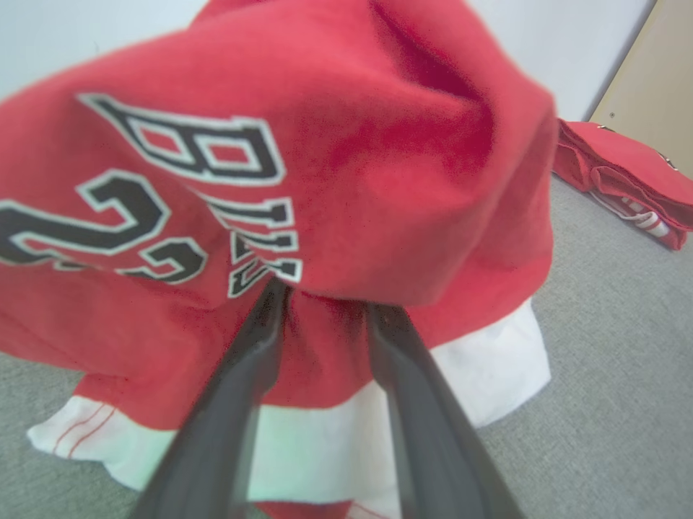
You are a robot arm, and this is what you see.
What's the camera's distance to the spot at <640, 297> (millimeters)? Reply in plain English. From the lens, the spot at <640, 297> is about 237 millimetres away.
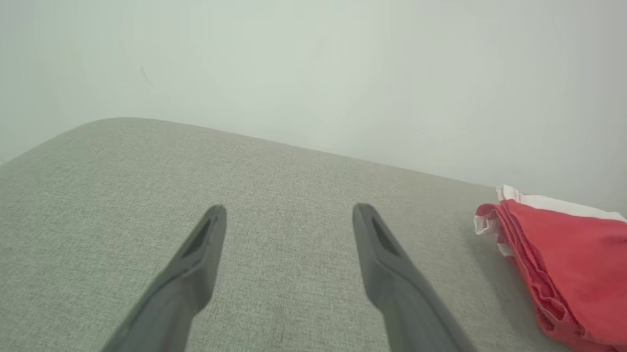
What's the camera's distance to the spot at <256, 259> (millimeters)? Reply in plain English. From the lens, the spot at <256, 259> is about 246 millimetres away.
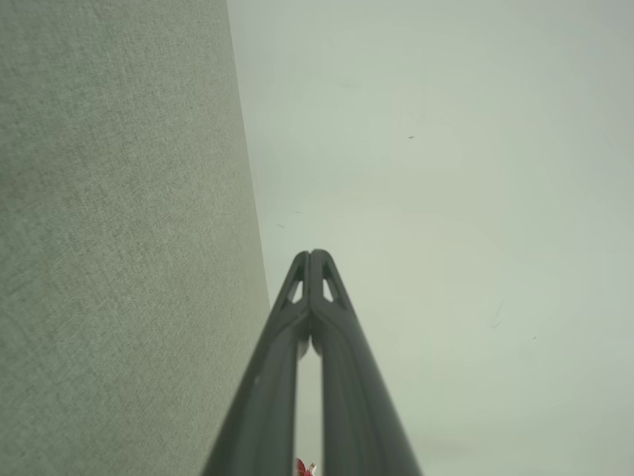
What's the camera's distance to the spot at <165, 211> (millimeters)? Reply in plain English. From the lens, the spot at <165, 211> is about 226 millimetres away.
